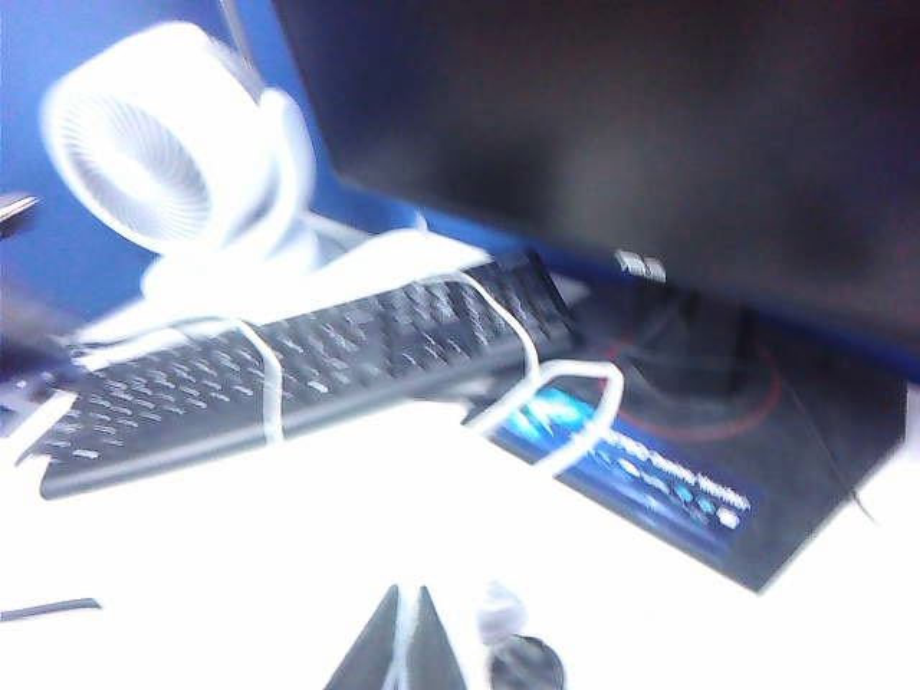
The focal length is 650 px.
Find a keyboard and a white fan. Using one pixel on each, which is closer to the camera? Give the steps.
Keyboard: pixel (170, 408), depth ≈ 53.6 cm
White fan: pixel (170, 140), depth ≈ 64.6 cm
Comparison: 53.6 < 64.6
Closer: keyboard
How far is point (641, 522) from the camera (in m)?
0.399
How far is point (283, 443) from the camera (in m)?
0.513
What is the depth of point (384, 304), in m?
0.589
